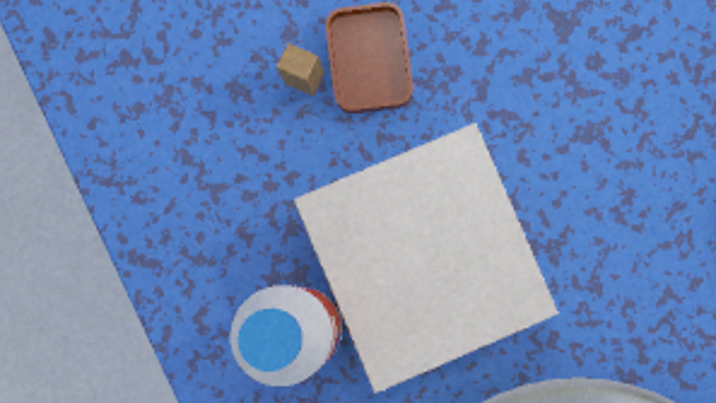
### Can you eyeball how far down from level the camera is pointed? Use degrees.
85 deg

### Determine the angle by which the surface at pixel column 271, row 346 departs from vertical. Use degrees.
90 deg

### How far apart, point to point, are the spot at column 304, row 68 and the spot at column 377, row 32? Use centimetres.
7 cm

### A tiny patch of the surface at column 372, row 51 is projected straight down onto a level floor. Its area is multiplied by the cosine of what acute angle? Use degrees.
0 deg

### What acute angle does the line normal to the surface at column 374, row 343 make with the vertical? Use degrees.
0 deg

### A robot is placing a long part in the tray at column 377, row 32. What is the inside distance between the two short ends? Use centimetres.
6 cm

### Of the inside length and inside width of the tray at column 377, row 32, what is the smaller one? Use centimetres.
4 cm

